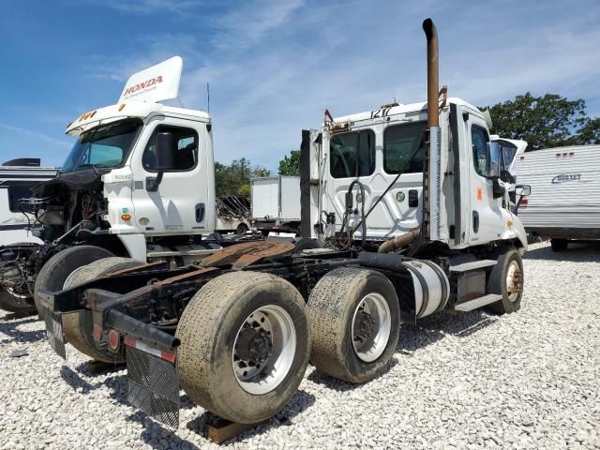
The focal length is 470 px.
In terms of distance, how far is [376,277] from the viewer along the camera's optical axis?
14.3ft

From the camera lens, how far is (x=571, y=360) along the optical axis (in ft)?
16.0

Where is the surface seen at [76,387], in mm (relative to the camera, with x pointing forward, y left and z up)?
(4293, 2033, -1479)

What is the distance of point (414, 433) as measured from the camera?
3.38 meters

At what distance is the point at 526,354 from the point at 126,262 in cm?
425

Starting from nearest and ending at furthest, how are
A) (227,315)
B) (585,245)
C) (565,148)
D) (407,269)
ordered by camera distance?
(227,315) → (407,269) → (565,148) → (585,245)

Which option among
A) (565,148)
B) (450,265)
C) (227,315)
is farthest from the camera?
(565,148)

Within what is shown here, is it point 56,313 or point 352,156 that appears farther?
point 352,156

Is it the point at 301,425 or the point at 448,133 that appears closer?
the point at 301,425

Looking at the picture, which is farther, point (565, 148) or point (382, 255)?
point (565, 148)

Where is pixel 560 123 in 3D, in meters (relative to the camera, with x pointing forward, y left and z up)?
(33.16, -18.27, 7.14)

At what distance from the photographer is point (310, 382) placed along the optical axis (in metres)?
4.29

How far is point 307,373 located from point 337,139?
3615 mm

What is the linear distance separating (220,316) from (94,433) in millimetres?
1420

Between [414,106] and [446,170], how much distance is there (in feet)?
3.21

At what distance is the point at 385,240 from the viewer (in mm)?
6410

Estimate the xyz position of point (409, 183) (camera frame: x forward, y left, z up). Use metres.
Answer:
(6.16, -1.42, 0.54)

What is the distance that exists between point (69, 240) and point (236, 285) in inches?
170

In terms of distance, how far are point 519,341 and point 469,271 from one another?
1.06 meters

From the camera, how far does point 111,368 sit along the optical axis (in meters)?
4.73

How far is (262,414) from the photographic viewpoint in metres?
3.25

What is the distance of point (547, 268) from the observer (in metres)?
12.0

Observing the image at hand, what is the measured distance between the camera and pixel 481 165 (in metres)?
6.38
